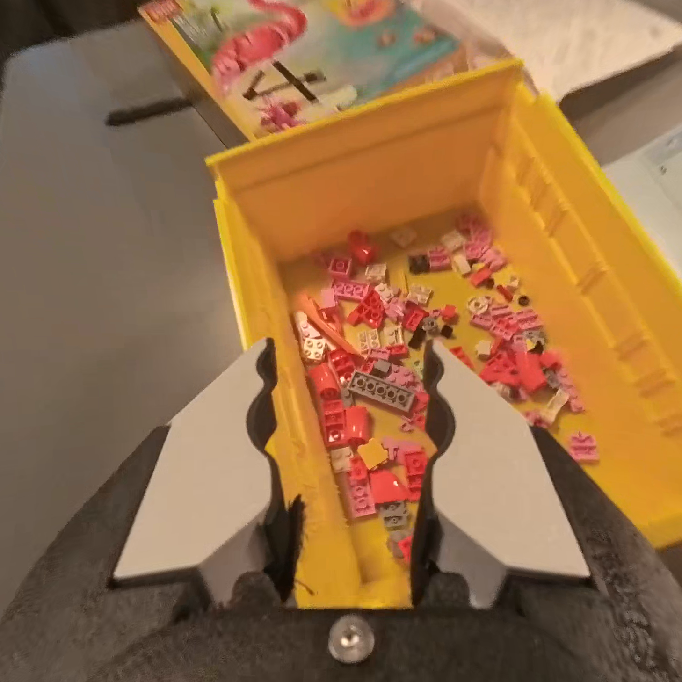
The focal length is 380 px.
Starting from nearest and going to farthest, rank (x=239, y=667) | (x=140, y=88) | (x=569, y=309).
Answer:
(x=239, y=667) → (x=569, y=309) → (x=140, y=88)

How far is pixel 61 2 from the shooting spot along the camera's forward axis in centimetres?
203.8

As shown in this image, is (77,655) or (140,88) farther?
(140,88)

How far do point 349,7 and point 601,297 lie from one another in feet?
1.106

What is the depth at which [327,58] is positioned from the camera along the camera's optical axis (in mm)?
343

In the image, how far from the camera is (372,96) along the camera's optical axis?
31.5cm

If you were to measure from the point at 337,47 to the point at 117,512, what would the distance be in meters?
0.392

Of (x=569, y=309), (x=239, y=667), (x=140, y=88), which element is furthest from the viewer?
(x=140, y=88)

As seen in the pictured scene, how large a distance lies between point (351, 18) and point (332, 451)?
14.53 inches

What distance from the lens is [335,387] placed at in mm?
271

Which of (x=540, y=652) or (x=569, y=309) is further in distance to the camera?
(x=569, y=309)

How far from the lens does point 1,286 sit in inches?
14.85

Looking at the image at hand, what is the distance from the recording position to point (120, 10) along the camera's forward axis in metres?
1.926

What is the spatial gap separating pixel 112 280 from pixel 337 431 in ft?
0.841

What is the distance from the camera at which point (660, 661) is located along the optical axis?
0.045m

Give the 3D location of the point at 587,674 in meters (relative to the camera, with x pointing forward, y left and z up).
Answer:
(0.041, -0.031, -0.042)

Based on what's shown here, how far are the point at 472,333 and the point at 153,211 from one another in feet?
1.061

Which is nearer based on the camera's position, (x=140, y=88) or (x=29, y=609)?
(x=29, y=609)

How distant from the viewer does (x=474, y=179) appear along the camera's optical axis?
321 mm

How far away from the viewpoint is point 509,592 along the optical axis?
0.186ft

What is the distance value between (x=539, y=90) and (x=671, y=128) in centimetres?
12.9

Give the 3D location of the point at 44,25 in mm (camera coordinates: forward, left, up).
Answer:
(1983, 1362, 1425)

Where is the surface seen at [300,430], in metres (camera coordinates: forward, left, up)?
(0.220, 0.024, -0.055)
